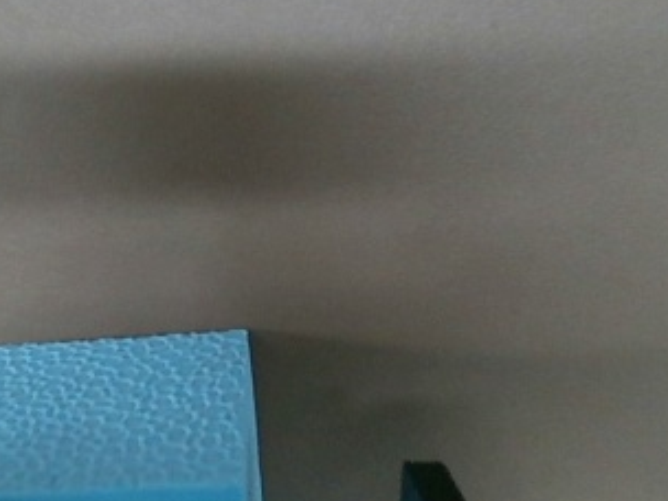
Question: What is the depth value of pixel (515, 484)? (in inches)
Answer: Approximately 7.9 inches.

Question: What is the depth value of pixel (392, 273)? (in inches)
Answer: Approximately 7.1 inches.

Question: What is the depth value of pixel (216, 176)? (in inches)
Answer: Approximately 6.7 inches.

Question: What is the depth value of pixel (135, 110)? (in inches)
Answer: Approximately 6.4 inches.

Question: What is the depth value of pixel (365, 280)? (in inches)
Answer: Approximately 7.1 inches.

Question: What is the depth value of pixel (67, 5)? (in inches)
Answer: Approximately 6.1 inches.

